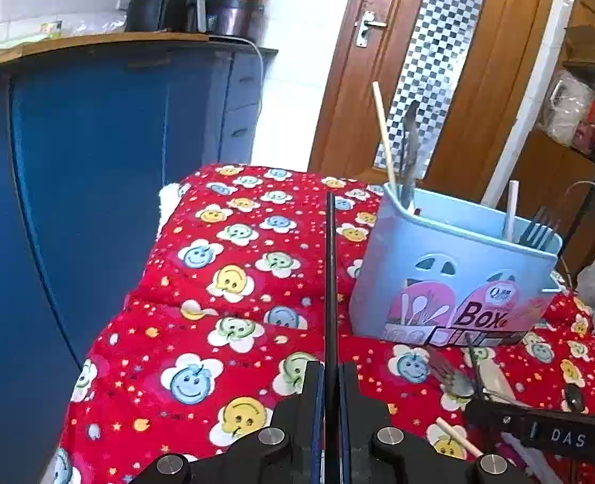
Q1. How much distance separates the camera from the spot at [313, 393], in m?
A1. 0.096

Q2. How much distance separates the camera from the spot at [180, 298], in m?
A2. 0.258

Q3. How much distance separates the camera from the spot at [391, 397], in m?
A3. 0.201

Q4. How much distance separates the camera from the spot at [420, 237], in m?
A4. 0.203

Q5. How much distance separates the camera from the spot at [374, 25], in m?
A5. 1.173

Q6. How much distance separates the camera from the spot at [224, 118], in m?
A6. 1.153

